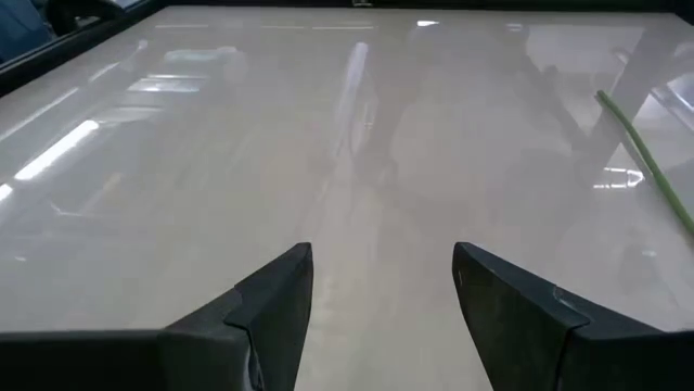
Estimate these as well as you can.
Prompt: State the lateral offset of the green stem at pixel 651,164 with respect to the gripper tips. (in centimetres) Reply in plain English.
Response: For the fingers to line up with the green stem at pixel 651,164, the hand should shift 19.7 cm right.

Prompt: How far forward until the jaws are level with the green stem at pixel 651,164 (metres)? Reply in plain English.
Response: The forward offset of the green stem at pixel 651,164 from the gripper's fingertips along the gripper's axis is 0.137 m.

